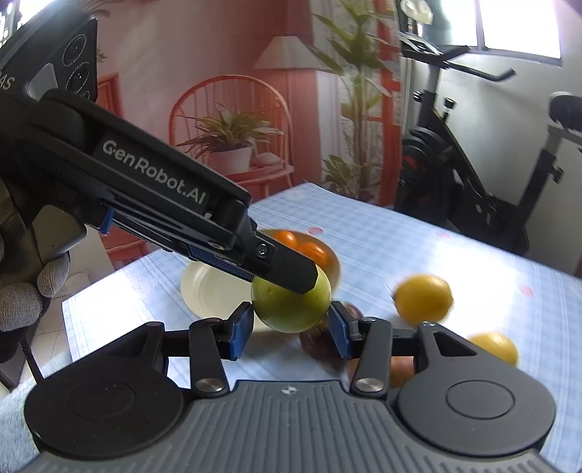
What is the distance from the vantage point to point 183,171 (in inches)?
2.74

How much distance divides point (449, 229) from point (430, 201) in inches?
6.95

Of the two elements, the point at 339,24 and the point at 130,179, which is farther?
the point at 339,24

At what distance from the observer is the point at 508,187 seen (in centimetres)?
89.4

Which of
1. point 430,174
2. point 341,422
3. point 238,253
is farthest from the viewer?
point 430,174

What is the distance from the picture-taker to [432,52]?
82.7 centimetres

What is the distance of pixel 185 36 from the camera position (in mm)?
598

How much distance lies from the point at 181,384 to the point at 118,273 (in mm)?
252

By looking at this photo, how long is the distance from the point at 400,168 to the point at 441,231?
769 mm

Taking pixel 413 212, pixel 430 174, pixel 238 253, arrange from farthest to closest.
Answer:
pixel 413 212
pixel 430 174
pixel 238 253

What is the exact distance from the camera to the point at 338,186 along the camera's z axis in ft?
3.367

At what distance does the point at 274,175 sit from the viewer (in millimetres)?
921

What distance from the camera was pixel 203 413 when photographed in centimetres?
4.7

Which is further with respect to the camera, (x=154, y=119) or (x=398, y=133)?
(x=398, y=133)

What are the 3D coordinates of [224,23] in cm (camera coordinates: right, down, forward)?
(-19.0, -65.7, 61.8)

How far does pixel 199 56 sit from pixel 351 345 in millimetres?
855

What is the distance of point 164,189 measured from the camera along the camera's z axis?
68 millimetres

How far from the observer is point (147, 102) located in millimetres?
656

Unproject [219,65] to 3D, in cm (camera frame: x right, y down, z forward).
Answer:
(-20.6, -52.9, 68.4)

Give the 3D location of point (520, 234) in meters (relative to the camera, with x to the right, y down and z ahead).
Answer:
(0.815, -0.020, 0.688)

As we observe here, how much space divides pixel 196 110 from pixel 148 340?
0.815 m

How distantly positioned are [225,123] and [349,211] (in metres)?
0.520

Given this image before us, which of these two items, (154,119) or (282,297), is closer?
(282,297)
